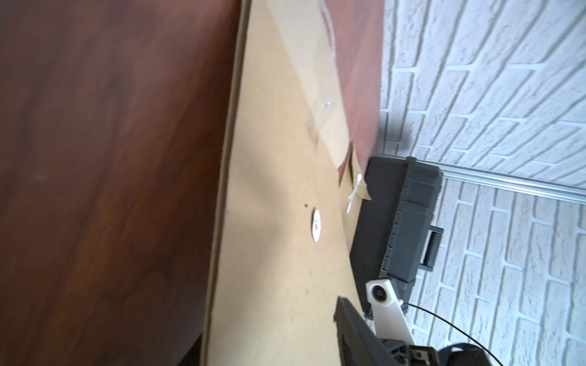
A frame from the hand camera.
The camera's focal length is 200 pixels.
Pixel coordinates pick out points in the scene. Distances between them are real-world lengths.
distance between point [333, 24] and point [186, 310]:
21 cm
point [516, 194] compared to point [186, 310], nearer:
point [186, 310]
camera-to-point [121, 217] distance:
7 cm
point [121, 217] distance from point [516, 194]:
97 cm
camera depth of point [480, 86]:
41 cm
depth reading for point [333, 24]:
17 cm
